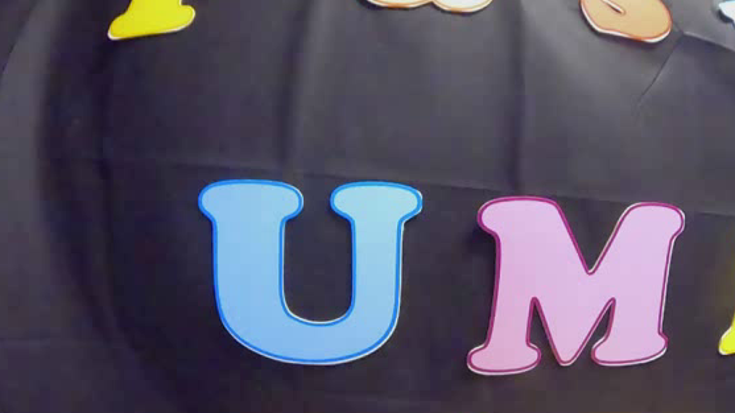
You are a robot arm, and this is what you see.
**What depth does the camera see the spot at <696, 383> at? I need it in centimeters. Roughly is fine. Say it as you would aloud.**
Fifty-six centimetres

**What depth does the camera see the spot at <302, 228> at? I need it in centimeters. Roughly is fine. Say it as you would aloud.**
Sixty centimetres

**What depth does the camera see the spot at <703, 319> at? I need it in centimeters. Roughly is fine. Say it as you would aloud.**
Fifty-five centimetres

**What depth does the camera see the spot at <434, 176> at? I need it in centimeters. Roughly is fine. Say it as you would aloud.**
Sixty centimetres

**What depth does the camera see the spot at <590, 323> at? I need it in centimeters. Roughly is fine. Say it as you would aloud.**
Fifty-seven centimetres

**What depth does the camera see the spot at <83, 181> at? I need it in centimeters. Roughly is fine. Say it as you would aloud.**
Sixty-one centimetres

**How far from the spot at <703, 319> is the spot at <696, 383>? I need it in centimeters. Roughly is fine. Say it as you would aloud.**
Sixteen centimetres

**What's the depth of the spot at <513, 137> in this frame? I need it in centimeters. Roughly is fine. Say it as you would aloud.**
Fifty-nine centimetres

